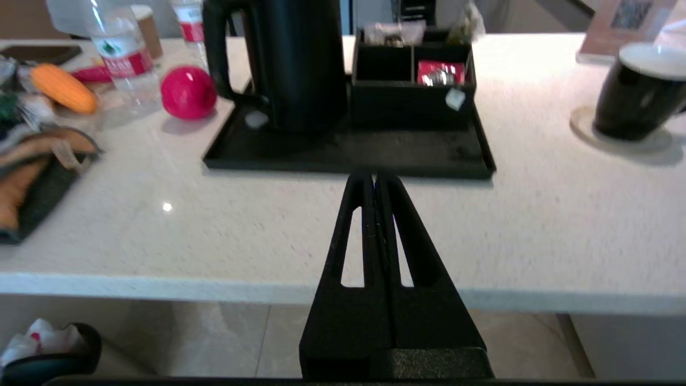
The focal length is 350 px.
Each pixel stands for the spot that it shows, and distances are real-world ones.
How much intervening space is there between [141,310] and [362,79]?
44.47 inches

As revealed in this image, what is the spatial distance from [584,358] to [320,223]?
1.117 meters

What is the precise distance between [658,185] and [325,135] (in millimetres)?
406

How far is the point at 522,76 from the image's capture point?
1.892 feet

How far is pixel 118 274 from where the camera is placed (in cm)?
34.0

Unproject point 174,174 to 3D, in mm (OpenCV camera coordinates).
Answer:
(-214, -31, 438)

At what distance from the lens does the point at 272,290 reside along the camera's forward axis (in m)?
0.336

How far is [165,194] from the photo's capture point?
0.414m

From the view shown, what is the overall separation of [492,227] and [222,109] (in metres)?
0.425

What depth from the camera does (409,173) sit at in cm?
41.5

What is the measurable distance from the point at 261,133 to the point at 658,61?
0.507m

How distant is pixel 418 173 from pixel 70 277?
1.260 feet

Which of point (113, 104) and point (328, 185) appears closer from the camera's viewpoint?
point (328, 185)

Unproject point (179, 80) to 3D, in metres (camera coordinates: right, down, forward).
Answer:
(-0.227, -0.163, 0.477)

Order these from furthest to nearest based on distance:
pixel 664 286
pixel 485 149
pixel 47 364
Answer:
pixel 47 364 → pixel 485 149 → pixel 664 286

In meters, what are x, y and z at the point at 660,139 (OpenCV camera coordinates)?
(0.420, -0.078, 0.454)

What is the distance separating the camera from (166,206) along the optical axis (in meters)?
0.400

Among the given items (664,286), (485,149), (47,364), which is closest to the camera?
(664,286)

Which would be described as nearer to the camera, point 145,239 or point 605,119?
point 145,239

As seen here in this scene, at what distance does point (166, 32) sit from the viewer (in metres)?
0.789

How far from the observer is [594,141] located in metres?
0.453

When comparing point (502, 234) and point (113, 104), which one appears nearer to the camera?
point (502, 234)

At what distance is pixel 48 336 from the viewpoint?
2.487 ft
